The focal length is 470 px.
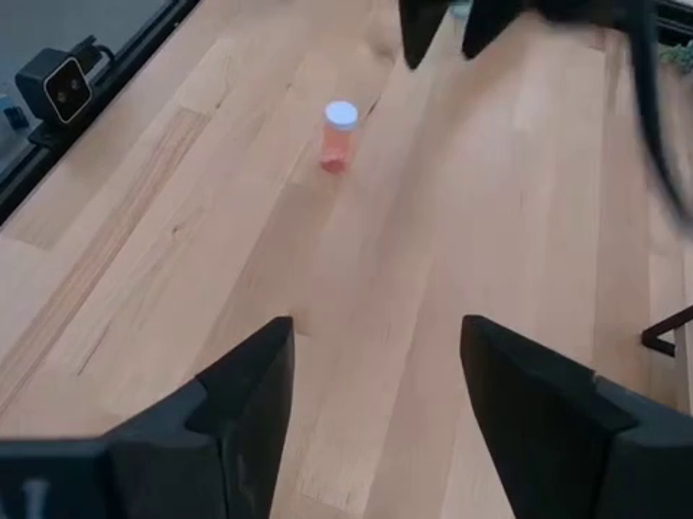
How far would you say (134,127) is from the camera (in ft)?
1.381

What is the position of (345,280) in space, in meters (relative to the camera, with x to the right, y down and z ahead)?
(-0.001, 0.017, 0.375)

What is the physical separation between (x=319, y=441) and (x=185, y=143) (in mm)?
284

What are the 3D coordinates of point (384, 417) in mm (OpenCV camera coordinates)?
(26, 110, 326)

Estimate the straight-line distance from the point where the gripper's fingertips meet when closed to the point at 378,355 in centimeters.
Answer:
24.5

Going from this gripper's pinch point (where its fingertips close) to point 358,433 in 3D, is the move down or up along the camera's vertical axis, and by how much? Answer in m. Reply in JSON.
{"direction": "down", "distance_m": 0.101}

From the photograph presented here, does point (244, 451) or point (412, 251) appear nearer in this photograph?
point (244, 451)

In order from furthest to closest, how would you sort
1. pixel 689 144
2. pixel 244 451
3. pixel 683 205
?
pixel 689 144
pixel 683 205
pixel 244 451

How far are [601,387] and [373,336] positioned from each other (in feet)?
0.941

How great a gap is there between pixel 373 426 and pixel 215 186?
0.235 metres

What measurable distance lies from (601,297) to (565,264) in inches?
1.56

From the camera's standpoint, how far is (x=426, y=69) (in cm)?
52.0

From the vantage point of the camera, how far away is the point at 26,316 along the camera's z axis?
0.323 m

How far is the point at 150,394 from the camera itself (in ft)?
1.018

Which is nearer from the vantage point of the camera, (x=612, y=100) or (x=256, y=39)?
(x=256, y=39)

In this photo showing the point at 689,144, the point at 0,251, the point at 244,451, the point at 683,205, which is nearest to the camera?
the point at 244,451

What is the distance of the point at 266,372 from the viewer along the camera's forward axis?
0.077 metres

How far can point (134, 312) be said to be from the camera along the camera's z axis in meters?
0.337

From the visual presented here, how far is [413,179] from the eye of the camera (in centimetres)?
43.9

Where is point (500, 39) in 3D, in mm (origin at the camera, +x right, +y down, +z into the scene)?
(187, -268, 568)

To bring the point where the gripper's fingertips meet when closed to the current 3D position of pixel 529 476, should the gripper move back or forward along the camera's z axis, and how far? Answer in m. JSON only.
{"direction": "back", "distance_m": 0.032}

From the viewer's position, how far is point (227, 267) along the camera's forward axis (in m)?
0.365

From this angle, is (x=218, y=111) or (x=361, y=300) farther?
(x=218, y=111)

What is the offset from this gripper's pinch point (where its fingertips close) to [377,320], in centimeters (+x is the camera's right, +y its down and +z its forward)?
(1.6, 3.0, 25.3)

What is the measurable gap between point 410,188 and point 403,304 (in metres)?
0.119

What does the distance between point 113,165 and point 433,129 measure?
30.6 centimetres

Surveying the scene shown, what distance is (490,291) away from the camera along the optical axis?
1.279ft
